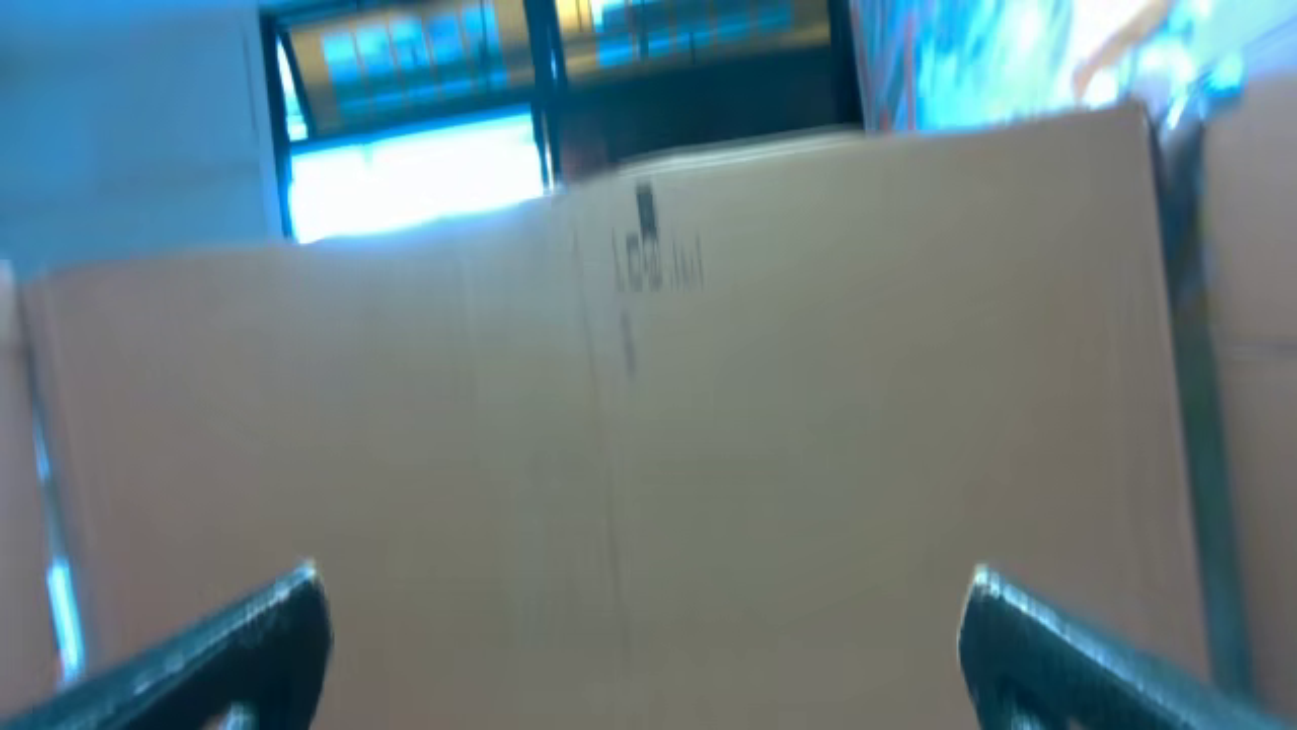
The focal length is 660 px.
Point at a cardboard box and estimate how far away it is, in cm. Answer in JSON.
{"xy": [649, 366], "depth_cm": 81.3}
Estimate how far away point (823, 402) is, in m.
0.786
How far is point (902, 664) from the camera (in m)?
0.778
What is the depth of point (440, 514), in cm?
85.7
